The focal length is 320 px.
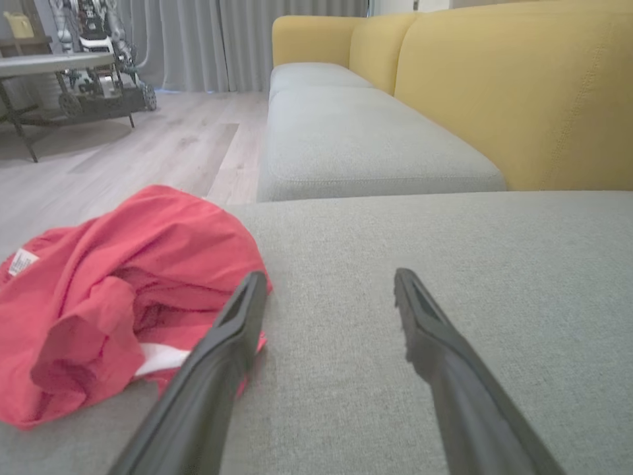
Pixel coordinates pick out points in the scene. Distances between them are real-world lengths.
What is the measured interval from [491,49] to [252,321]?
102.4 centimetres

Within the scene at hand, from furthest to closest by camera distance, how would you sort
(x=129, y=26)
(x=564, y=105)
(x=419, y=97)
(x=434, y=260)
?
(x=129, y=26) > (x=419, y=97) > (x=564, y=105) > (x=434, y=260)

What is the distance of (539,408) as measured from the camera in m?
0.216

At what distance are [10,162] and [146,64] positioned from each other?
7.165 feet

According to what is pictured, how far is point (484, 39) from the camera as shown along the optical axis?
870 mm

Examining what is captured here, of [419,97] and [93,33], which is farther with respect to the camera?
[93,33]

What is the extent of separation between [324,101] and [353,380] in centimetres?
110.2

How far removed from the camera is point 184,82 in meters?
3.531

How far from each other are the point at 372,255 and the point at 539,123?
0.580 metres

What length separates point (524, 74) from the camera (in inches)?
28.07

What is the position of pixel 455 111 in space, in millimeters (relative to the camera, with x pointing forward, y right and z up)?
(1016, 440, 401)

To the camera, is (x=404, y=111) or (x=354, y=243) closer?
(x=354, y=243)

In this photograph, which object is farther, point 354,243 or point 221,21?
point 221,21

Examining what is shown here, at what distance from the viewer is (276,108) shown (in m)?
1.235

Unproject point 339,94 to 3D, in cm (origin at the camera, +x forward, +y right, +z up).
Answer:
(131.3, 9.3, 57.3)

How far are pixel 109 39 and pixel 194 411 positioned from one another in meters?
3.094

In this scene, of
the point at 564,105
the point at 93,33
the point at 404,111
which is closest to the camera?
the point at 564,105

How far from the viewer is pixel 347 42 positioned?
2576 mm

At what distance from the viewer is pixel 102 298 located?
0.181 m

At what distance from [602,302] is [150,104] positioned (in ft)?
10.386

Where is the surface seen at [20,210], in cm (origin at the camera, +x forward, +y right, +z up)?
(127.5, -116.8, 10.6)

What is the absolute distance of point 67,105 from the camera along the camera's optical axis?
243.5cm

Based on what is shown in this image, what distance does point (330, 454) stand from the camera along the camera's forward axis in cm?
19.8
